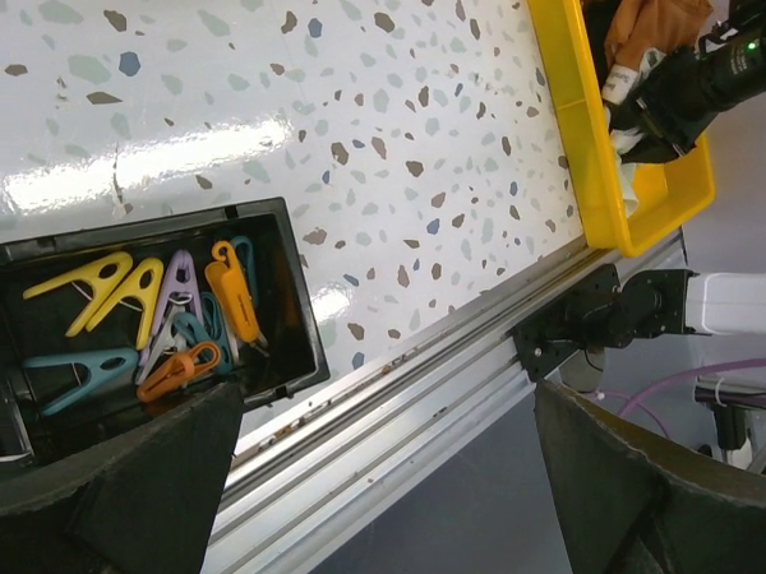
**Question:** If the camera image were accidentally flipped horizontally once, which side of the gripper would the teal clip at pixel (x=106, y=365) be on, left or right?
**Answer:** right

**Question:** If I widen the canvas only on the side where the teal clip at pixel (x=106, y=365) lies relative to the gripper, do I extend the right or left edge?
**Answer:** left

